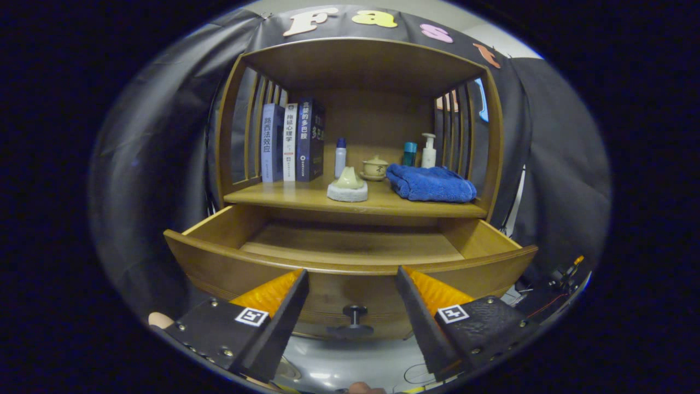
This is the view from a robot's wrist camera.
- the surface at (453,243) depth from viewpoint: 15 inches
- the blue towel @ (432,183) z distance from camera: 12 inches
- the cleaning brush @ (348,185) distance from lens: 12 inches
